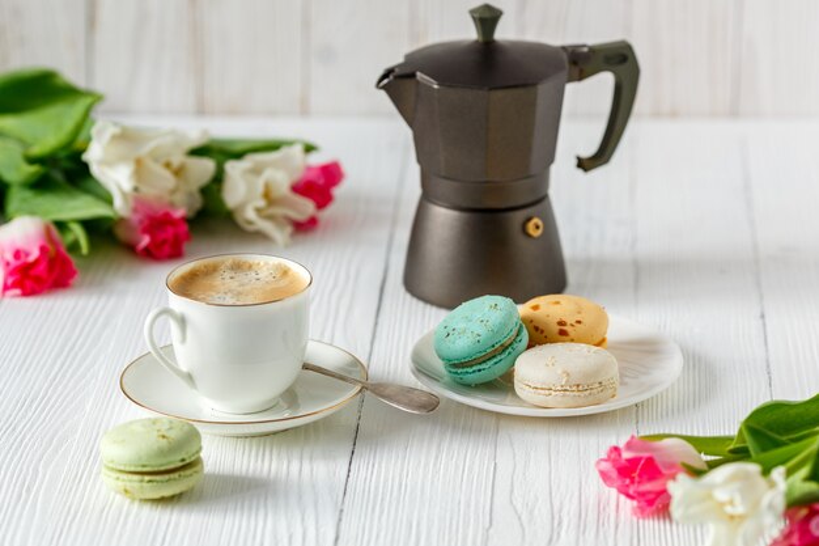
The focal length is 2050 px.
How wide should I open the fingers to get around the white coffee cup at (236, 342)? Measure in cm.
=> about 7.1cm
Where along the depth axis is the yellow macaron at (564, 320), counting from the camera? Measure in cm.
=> about 98.9cm
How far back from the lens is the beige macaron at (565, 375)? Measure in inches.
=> about 36.8in
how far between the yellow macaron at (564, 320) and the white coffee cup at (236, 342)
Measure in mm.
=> about 170mm
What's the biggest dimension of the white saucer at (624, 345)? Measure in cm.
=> about 12.7cm
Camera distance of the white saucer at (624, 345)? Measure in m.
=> about 1.019m
